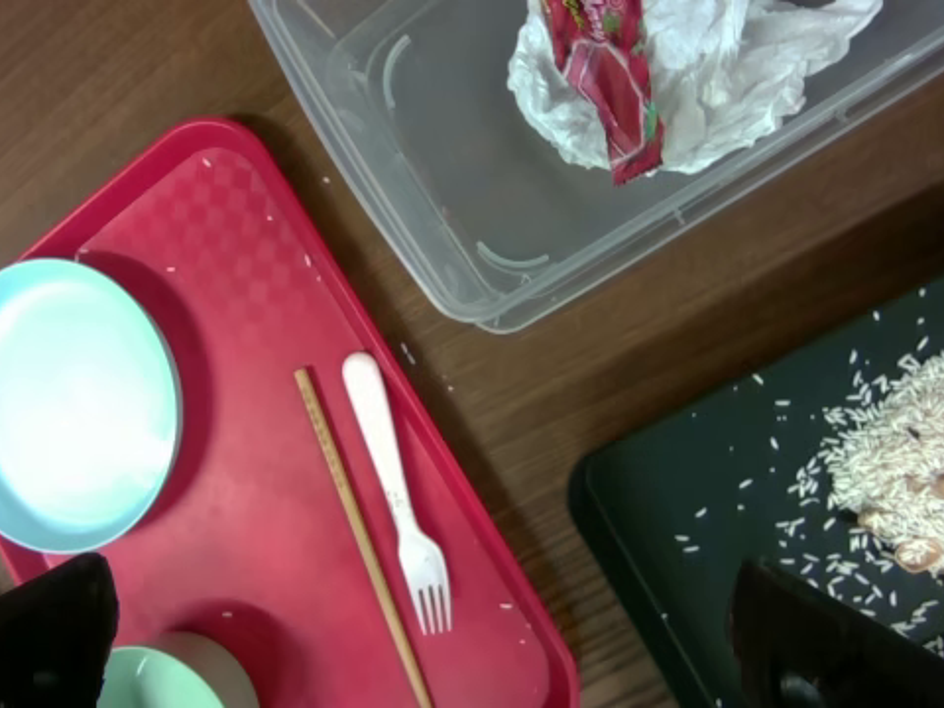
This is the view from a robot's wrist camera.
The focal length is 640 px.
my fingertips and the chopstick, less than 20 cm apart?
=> No.
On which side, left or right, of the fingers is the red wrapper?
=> right
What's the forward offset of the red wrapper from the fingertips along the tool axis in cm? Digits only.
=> 25.1
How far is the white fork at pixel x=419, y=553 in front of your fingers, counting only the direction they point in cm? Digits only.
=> 20.6
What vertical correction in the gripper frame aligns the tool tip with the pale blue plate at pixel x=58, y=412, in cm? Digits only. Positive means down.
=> 13.8
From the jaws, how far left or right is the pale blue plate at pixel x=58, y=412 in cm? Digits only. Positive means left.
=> 24.0
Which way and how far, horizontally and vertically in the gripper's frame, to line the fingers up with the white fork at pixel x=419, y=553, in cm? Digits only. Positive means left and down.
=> 0.2, 17.9
